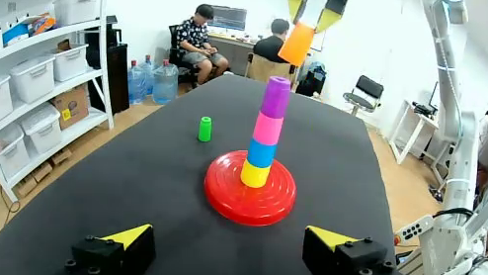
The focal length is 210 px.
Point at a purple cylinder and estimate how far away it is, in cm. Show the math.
Position in the image: (279, 86)
Opposite edges: (265, 94), (288, 100)
Size in pixels = √((288 - 265)² + (100 - 94)²) = 24 px
Actual size ≈ 3.3 cm
Depth = focal length × actual size / size in pixels = 210 × 3.3 / 24 = 28.9 cm
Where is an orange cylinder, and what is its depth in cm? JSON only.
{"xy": [295, 46], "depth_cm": 21.3}
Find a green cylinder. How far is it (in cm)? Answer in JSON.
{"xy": [205, 121], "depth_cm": 46.4}
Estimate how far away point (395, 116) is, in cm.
212.2
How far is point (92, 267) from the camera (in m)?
0.059
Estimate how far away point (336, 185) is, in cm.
43.1
